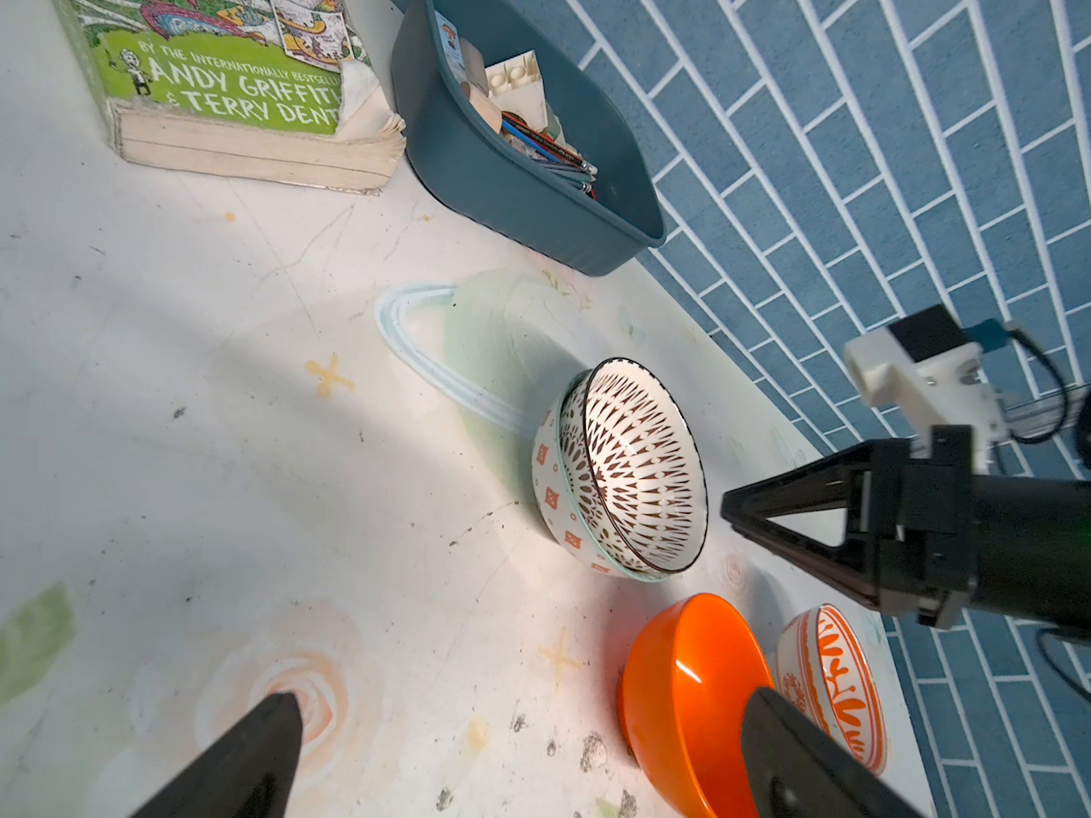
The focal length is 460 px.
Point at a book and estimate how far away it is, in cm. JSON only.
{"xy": [230, 86], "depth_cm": 20.2}
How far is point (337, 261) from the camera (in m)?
0.246
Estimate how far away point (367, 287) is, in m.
0.254
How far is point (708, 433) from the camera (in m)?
0.494
